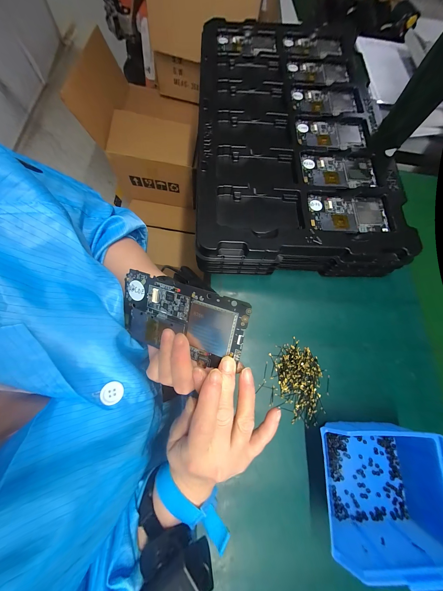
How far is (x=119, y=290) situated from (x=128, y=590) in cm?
24.1

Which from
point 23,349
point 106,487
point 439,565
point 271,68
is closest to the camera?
point 23,349

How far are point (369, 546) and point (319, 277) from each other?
0.330 m

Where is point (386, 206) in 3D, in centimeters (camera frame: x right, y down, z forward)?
(26.8, -14.4, 32.7)

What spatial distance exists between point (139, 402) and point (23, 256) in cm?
16.2

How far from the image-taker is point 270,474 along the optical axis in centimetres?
26.4

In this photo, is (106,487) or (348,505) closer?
(106,487)

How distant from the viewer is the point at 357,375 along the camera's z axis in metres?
0.307

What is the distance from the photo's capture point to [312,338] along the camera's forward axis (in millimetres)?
315

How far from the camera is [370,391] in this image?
0.300 m

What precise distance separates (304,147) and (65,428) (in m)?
0.486

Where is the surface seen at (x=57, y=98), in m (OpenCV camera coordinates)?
(-0.924, -1.110, 1.138)

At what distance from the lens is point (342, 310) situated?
332 millimetres

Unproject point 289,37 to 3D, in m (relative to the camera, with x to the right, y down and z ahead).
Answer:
(0.147, -0.560, 0.438)

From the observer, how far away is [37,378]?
145 millimetres

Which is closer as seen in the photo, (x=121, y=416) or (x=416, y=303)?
(x=121, y=416)

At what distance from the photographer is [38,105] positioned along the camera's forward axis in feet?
3.952

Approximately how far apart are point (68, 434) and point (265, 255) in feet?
0.931

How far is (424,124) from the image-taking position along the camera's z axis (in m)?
0.446

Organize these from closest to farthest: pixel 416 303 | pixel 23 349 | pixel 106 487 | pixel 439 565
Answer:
pixel 23 349 → pixel 106 487 → pixel 439 565 → pixel 416 303

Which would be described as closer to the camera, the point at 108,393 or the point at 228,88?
the point at 108,393

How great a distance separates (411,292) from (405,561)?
35.5 cm

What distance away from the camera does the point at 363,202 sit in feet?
1.069
